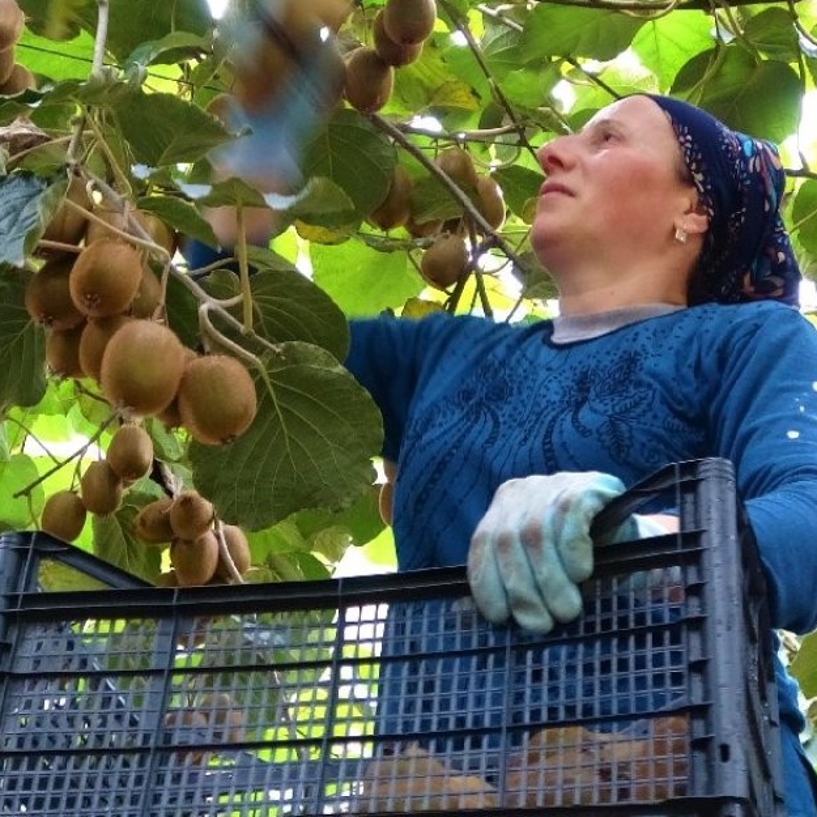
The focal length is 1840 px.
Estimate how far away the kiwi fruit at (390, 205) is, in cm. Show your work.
Edges: (408, 173), (377, 228)
Actual size ~ 7.3 cm
Size in pixels = sqrt((408 - 377)**2 + (228 - 173)**2) = 63 px
Distance = focal length * actual size / size in pixels = 1840 * 7.3 / 63 = 213.2 cm
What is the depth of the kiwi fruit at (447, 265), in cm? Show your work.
Edges: (444, 234), (444, 290)
Actual size ~ 6.5 cm
Size in pixels = 290 - 234 = 56 px
Distance = focal length * actual size / size in pixels = 1840 * 6.5 / 56 = 213.6 cm
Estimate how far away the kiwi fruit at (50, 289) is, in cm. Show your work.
Edges: (48, 260), (61, 330)
Actual size ~ 5.4 cm
Size in pixels = sqrt((61 - 48)**2 + (330 - 260)**2) = 71 px
Distance = focal length * actual size / size in pixels = 1840 * 5.4 / 71 = 139.9 cm
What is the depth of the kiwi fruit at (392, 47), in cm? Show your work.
Edges: (374, 23), (419, 54)
Actual size ~ 5.8 cm
Size in pixels = sqrt((419 - 374)**2 + (54 - 23)**2) = 55 px
Distance = focal length * actual size / size in pixels = 1840 * 5.8 / 55 = 194.0 cm
